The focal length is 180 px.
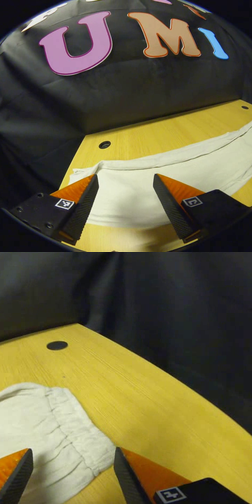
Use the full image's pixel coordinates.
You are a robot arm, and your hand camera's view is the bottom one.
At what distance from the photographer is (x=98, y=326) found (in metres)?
0.63

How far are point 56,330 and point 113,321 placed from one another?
27.3 centimetres

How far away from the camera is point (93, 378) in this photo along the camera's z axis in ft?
1.01

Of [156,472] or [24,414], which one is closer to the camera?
[156,472]

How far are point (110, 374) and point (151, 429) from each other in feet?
0.48

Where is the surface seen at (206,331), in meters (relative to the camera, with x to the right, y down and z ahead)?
(0.290, -0.176, 0.527)

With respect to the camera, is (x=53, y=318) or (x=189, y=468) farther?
(x=53, y=318)

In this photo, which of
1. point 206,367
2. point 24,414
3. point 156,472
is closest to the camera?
point 156,472

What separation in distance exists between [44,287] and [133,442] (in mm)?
483

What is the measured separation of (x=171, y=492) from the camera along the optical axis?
73 mm

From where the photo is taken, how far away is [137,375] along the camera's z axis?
33.3 cm

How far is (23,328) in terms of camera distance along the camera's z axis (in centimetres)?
41.0

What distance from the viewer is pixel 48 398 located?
8.87 inches

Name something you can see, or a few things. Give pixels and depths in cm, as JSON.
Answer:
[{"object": "table", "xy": [168, 398], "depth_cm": 28.8}]

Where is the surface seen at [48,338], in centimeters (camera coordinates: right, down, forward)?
(-20.7, -12.6, 42.0)

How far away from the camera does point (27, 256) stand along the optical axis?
288 millimetres

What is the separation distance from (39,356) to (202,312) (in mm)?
539

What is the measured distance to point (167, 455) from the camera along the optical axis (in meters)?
0.20
